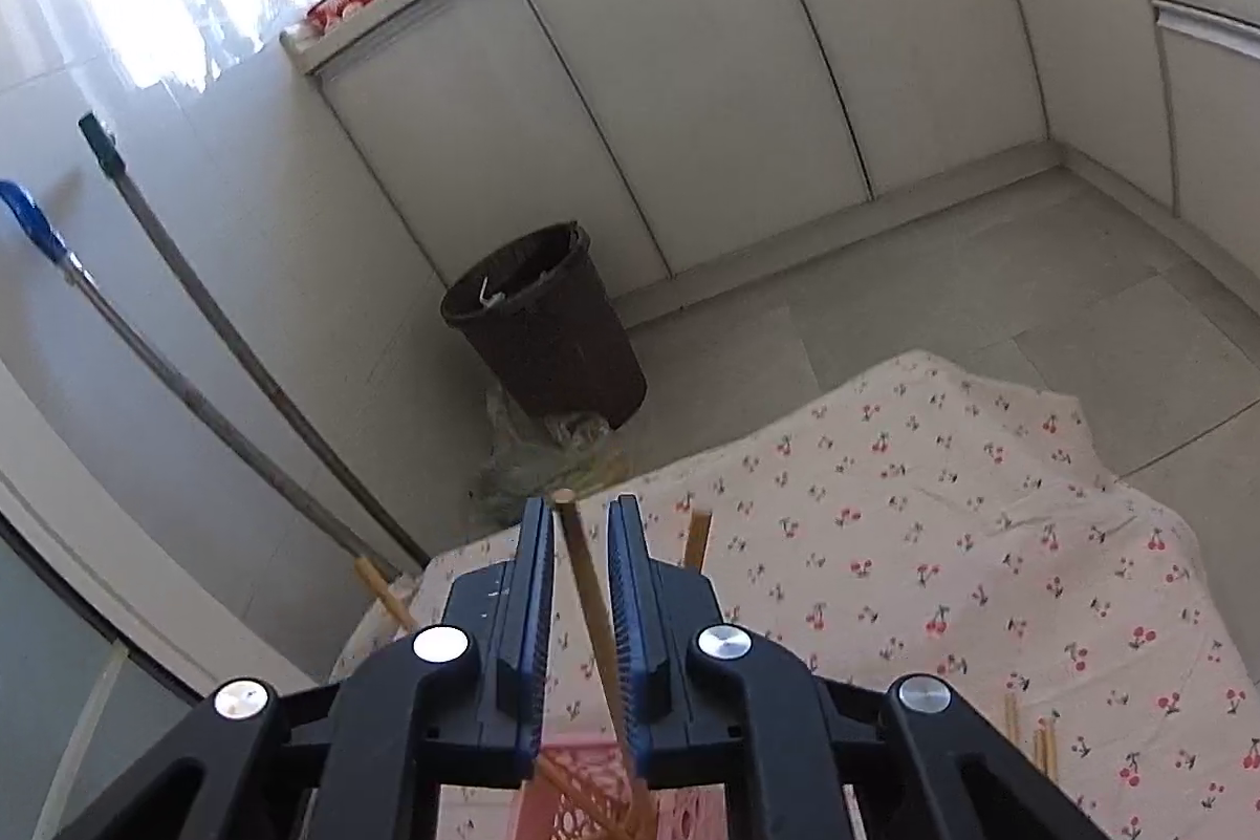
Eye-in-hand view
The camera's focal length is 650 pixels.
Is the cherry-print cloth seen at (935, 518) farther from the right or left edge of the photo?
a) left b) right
a) left
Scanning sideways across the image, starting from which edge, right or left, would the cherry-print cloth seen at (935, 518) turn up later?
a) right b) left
b) left
